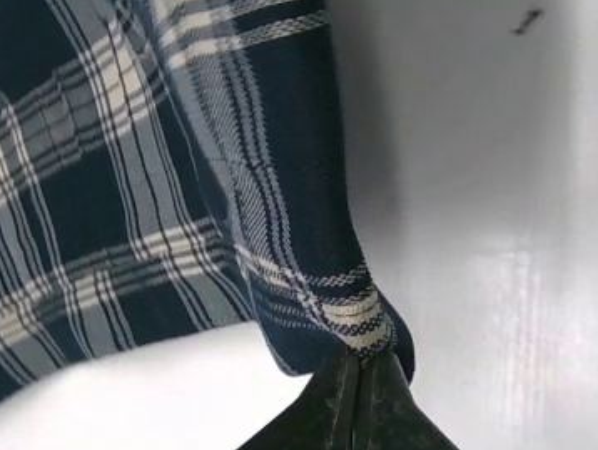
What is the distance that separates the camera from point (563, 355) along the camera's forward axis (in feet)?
0.797

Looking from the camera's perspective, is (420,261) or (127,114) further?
(127,114)

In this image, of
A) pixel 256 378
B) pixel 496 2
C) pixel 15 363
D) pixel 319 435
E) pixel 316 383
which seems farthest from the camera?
pixel 15 363

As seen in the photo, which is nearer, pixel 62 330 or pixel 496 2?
pixel 496 2

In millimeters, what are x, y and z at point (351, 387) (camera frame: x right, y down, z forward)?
(9, 28, 112)

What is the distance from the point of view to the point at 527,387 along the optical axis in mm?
252

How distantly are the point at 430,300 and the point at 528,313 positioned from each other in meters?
0.041

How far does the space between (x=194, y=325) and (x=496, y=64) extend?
0.184 meters

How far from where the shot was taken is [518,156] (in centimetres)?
24.0

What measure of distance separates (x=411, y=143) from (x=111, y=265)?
170mm

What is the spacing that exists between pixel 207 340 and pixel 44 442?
0.154 meters

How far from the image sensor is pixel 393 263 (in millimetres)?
273

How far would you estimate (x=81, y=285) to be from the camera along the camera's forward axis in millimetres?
356

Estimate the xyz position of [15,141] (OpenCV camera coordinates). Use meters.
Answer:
(-0.140, -0.041, 0.355)

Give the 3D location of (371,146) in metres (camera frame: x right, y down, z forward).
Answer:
(0.030, -0.032, 0.268)

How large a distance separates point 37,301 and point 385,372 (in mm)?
299

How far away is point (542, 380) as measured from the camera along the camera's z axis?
249 millimetres

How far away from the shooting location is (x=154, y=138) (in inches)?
12.37

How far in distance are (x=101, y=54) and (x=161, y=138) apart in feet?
0.153

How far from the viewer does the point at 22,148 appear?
1.161ft

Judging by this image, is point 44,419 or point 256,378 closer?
point 256,378

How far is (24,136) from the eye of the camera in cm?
35.2

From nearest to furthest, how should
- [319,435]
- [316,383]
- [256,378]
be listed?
[319,435] → [316,383] → [256,378]
